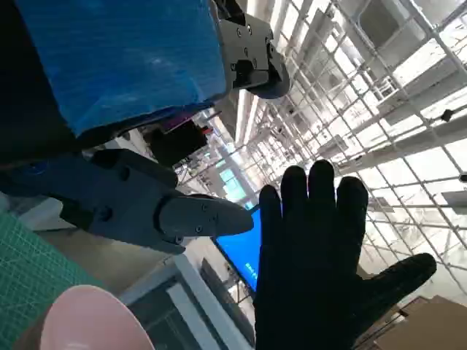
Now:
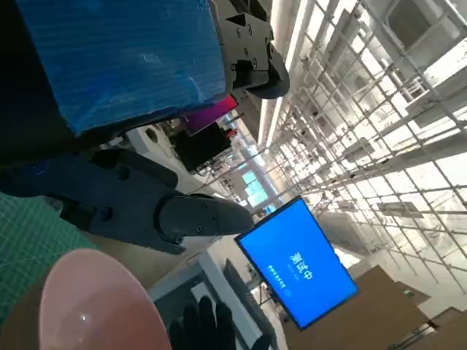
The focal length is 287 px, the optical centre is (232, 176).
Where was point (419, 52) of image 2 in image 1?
[389, 53]
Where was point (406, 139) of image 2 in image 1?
[377, 136]
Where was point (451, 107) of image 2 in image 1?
[418, 106]
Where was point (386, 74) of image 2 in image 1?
[358, 73]
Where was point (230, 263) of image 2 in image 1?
[207, 263]
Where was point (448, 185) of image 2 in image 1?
[416, 180]
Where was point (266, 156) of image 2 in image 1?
[244, 153]
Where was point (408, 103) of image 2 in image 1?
[379, 101]
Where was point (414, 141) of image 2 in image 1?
[385, 138]
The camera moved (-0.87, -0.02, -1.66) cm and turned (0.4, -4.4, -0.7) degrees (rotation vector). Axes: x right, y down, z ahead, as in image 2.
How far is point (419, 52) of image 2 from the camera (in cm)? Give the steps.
Same point in image 1: (389, 53)
Lens distortion: small
Corrected for the turn = (389, 53) rotated by (-0.4, 4.4, 0.7) degrees = (420, 52)
Parallax in x = 420 − 419 = 1 px, too small to triangulate
Depth by eye ≈ 254.0 cm
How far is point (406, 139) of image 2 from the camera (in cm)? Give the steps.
Same point in image 1: (377, 136)
Lens distortion: small
Corrected for the turn = (377, 136) rotated by (-0.4, 4.4, 0.7) degrees = (406, 138)
Parallax in y = 138 − 139 = -1 px, too small to triangulate
Depth by eye ≈ 344.4 cm
